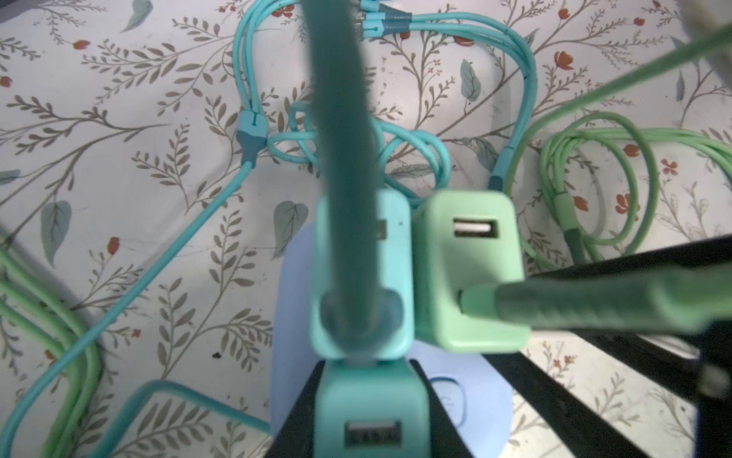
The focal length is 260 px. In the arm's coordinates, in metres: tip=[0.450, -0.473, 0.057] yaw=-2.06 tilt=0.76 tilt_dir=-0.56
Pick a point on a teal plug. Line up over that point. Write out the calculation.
Teal plug: pixel (252, 129)
Going straight down, the gripper lands at: (363, 377)
Offset right in the image ~ -0.057 m
Offset up in the image ~ 0.108 m
Image right, in the arm's axes = (cos(yaw), sin(yaw)) = (cos(-2.06), sin(-2.06)) = (-0.470, -0.883)
Image up, in the arm's axes = (-sin(yaw), cos(yaw)) = (0.883, -0.470)
Move = offset right * image right + offset up * image up = -0.057 * (-0.470, -0.883) + 0.108 * (0.883, -0.470) = (0.122, 0.000) m
New position = tip + move = (0.450, -0.473) + (0.122, 0.000) = (0.572, -0.473) m
Length of the move = sqrt(0.122**2 + 0.000**2) = 0.122 m
Already lined up (within 0.02 m)? 0.122 >= 0.02, so no
